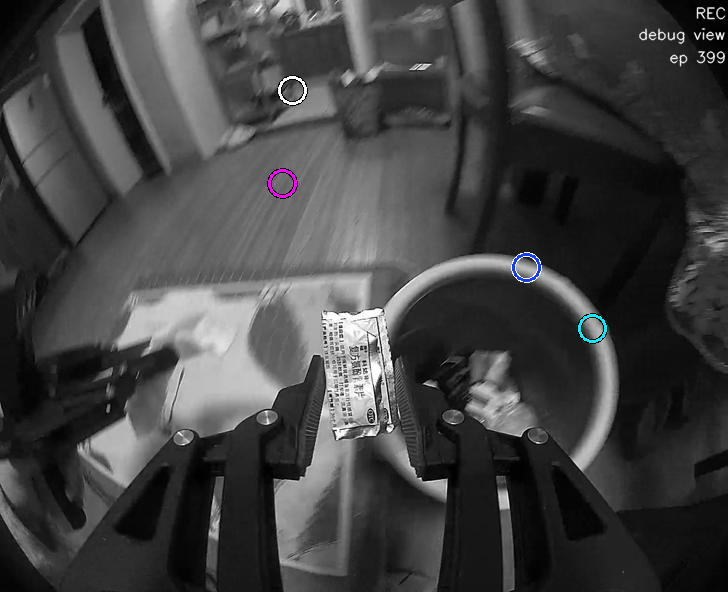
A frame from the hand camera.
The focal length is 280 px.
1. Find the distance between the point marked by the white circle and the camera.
193.7 cm
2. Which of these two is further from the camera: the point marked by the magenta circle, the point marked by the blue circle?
the point marked by the magenta circle
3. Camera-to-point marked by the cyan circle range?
22.3 cm
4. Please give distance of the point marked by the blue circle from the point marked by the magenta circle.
99.2 cm
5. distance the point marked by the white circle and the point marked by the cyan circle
268.8 cm
